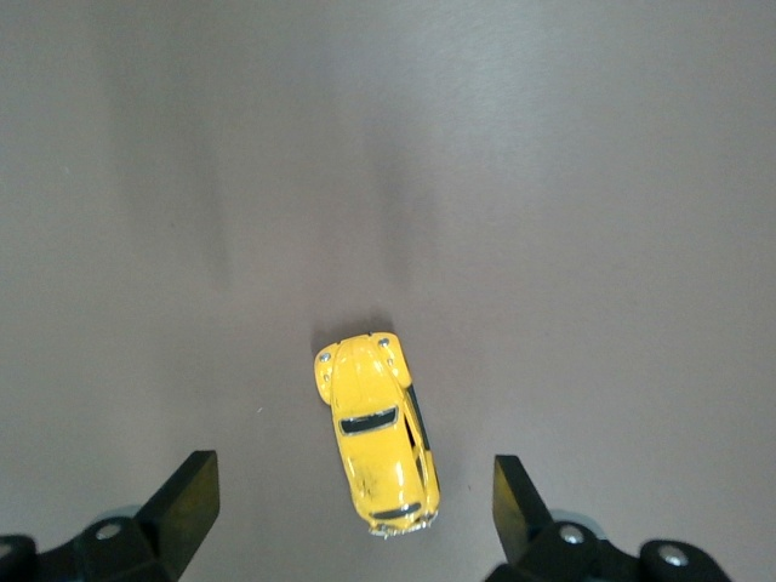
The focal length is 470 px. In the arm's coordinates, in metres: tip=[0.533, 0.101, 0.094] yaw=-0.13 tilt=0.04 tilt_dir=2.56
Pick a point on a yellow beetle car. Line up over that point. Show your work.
Yellow beetle car: pixel (361, 372)
Spot straight below the gripper: (372, 404)
Error right in the picture: about -0.005 m
Error up in the picture: about 0.015 m
Picture right, in the arm's axes = (cos(yaw), sin(yaw)) = (cos(-0.13), sin(-0.13)) = (0.992, -0.130)
Picture up, in the arm's axes = (-sin(yaw), cos(yaw)) = (0.130, 0.992)
Move = error right * picture right + error up * picture up = -0.005 * (0.992, -0.130) + 0.015 * (0.130, 0.992) = (-0.003, 0.016) m
Target = tip + move = (0.533, 0.101) + (-0.003, 0.016) = (0.530, 0.117) m
Distance to move = sqrt((-0.003)^2 + 0.016^2) = 0.016 m
Lined up to begin with (within 0.02 m)? 0.016 < 0.02, so yes
